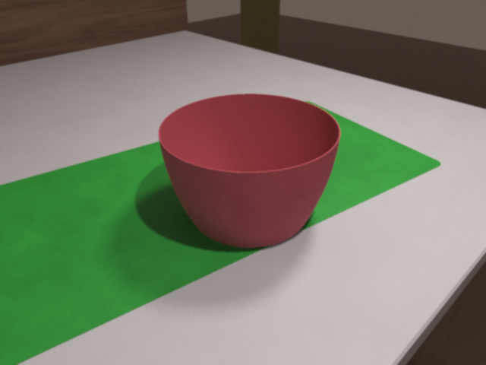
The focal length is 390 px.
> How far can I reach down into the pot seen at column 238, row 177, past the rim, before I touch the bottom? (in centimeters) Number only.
9
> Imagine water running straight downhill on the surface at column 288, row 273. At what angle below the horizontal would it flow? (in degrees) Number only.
0
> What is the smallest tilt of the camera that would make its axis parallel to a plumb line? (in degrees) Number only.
57
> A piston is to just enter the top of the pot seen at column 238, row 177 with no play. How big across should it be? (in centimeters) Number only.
15
